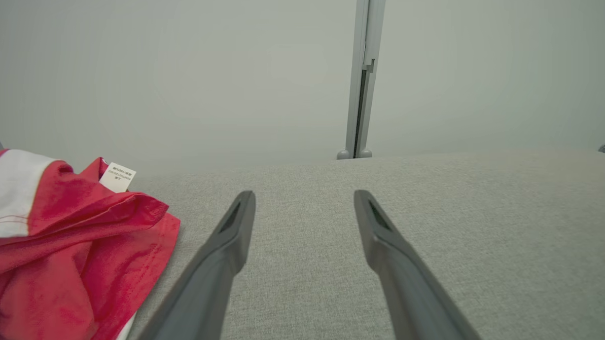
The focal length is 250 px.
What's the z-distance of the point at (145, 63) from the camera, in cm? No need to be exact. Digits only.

62

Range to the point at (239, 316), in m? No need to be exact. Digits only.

0.19

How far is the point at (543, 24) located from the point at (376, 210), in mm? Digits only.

979

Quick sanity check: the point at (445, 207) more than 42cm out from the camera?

No.

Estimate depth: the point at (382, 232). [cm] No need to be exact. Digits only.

8

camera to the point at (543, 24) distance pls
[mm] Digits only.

664

